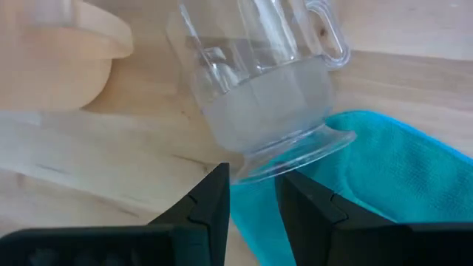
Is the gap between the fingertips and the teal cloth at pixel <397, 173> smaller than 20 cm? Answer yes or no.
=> Yes.
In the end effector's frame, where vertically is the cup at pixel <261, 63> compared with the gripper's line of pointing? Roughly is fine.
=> Up by 4 cm.
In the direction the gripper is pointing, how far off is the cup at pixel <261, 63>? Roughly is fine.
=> 6 cm.
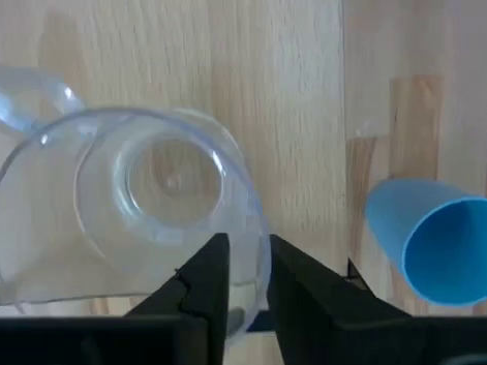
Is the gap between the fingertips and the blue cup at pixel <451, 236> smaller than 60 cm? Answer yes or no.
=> Yes.
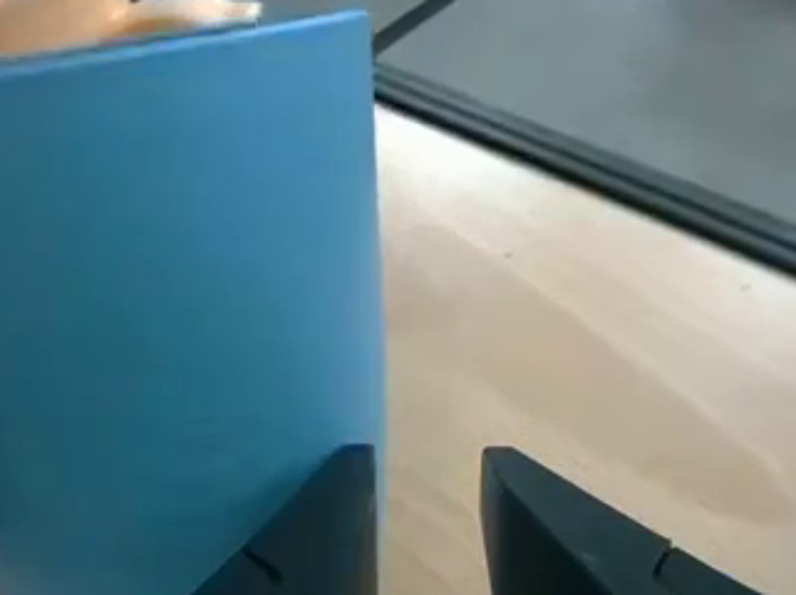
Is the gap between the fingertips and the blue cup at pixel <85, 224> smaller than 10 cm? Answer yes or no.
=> Yes.
